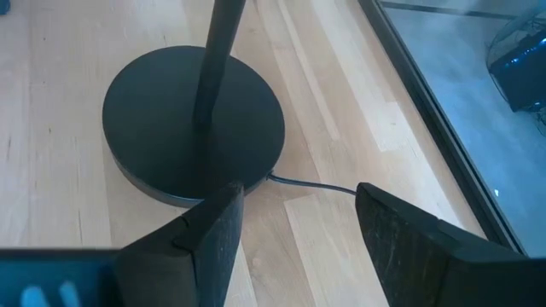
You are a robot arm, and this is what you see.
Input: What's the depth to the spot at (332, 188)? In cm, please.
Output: 27.8
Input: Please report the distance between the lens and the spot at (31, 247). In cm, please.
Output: 18.3
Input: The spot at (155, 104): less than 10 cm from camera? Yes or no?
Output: no
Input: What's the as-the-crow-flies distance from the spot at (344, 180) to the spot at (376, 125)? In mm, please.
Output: 98
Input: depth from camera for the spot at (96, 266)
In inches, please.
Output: 1.4
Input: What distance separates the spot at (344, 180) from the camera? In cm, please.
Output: 29.2
